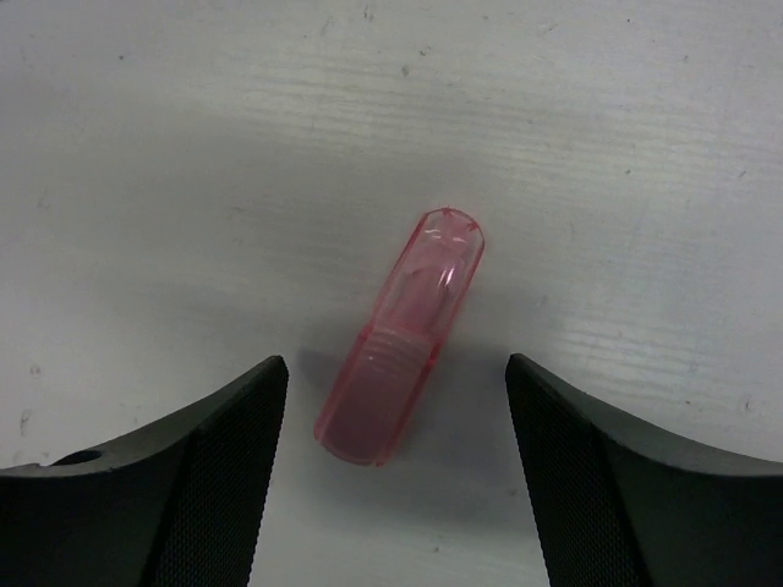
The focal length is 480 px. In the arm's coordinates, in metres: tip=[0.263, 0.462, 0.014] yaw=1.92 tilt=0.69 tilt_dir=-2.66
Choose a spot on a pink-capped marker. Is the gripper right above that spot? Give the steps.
Pink-capped marker: at (365, 415)
Spot straight below the gripper: (397, 356)
Gap right in the picture ≈ -0.011 m
Gap up in the picture ≈ -0.021 m
Picture right, in the arm's axes = (cos(yaw), sin(yaw)) = (cos(1.92), sin(1.92)) = (-0.342, 0.940)
Picture up, in the arm's axes = (-sin(yaw), cos(yaw)) = (-0.940, -0.342)
Move = gap right × picture right + gap up × picture up = -0.011 × (-0.342, 0.940) + (-0.021) × (-0.940, -0.342) = (0.024, -0.003) m
New position = tip + move = (0.263, 0.462) + (0.024, -0.003) = (0.287, 0.459) m
Length of the move = √(0.024² + (-0.003)²) = 0.024 m
Lined up (within 0.02 m)? 0.024 ≥ 0.02, so no
